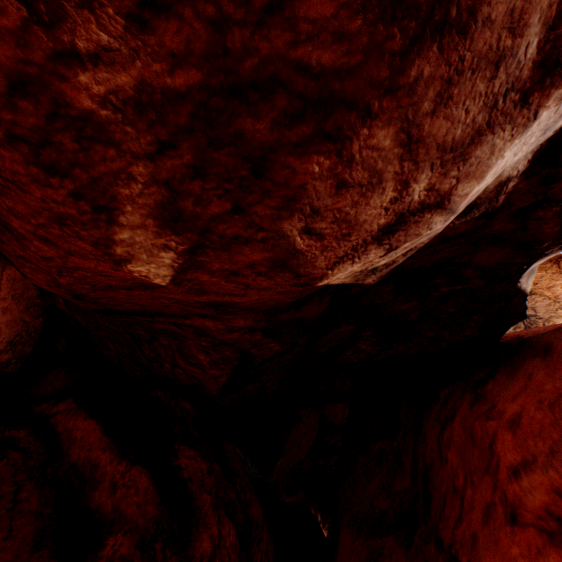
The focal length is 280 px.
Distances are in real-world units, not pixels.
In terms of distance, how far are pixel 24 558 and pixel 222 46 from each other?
18.3ft

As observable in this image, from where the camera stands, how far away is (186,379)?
18.5ft

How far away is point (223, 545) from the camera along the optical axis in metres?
4.25

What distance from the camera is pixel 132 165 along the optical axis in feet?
6.31

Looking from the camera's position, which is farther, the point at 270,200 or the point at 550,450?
the point at 550,450

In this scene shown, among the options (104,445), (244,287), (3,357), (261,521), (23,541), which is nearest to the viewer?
(244,287)

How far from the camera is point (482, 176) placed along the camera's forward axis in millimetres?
2697

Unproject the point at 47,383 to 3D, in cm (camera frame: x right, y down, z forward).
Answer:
(-526, 231, 634)

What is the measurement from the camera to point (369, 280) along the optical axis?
446 cm

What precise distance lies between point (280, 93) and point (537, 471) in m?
4.82

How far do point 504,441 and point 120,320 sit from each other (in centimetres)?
610

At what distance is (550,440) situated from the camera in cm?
344

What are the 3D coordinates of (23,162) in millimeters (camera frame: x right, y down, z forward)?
(-1715, -792, 1870)

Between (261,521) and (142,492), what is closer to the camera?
(142,492)

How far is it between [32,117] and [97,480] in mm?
4959

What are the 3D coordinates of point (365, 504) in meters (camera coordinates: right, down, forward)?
(1.82, 4.81, 6.04)

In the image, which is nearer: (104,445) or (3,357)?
(104,445)

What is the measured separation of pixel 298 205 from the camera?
2.31 meters

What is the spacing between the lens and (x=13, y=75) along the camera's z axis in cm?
149

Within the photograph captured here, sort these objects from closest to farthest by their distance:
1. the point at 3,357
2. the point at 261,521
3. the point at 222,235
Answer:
the point at 222,235 → the point at 261,521 → the point at 3,357

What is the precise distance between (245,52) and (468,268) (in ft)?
15.9

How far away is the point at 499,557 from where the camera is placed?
3.10m

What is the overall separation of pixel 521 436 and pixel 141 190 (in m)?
5.20
